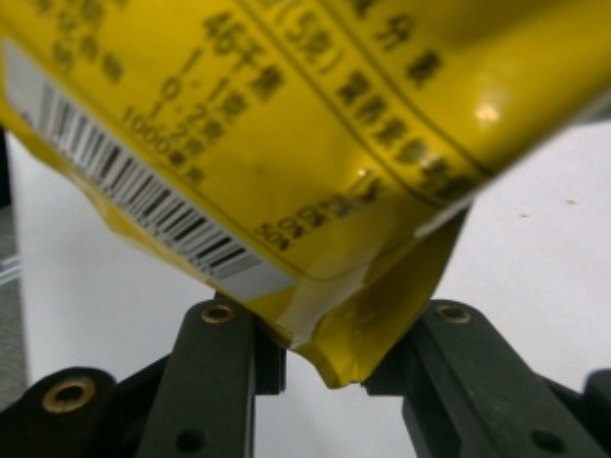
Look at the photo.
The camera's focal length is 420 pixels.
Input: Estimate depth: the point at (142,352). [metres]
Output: 0.167 m
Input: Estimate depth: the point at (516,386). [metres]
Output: 0.058 m
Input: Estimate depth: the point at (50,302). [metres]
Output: 0.190 m
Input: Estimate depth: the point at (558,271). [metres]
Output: 0.170 m
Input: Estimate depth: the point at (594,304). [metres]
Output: 0.159 m
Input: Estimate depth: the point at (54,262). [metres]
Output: 0.207 m
